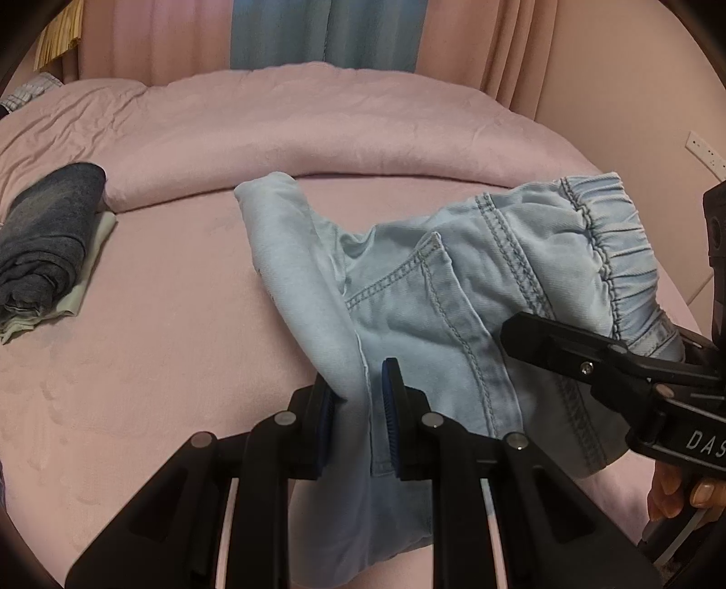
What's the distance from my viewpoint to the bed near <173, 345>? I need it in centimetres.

19.1

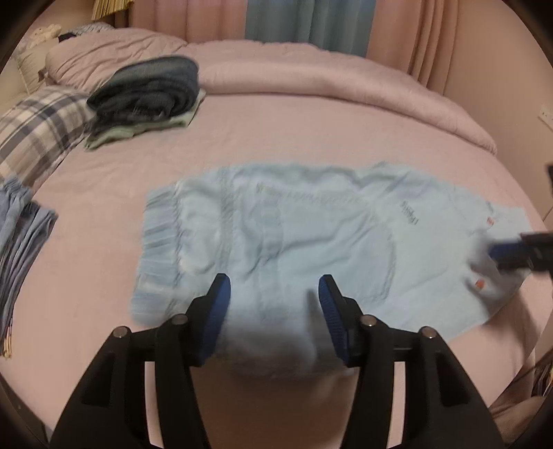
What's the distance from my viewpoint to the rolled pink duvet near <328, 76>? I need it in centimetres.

42.2

